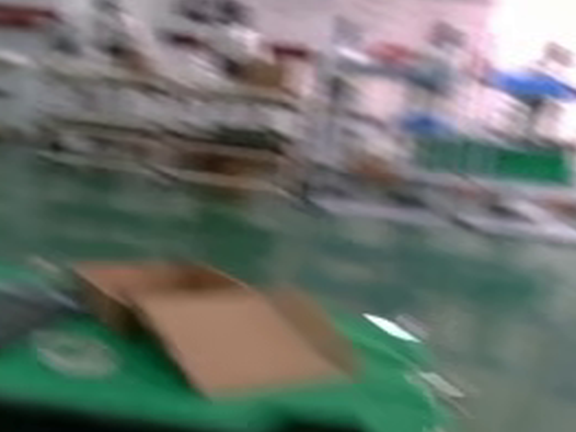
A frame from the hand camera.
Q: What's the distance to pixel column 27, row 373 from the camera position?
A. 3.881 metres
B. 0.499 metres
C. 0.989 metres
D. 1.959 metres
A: C. 0.989 metres
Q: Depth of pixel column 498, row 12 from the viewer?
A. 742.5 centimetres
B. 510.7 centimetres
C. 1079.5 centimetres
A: A. 742.5 centimetres
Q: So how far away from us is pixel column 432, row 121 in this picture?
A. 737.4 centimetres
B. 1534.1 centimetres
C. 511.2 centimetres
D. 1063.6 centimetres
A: A. 737.4 centimetres
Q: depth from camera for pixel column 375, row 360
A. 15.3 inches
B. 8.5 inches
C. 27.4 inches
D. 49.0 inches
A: D. 49.0 inches
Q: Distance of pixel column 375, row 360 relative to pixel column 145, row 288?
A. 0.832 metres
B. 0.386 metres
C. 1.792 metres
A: B. 0.386 metres
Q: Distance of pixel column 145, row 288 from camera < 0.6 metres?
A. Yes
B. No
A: B. No
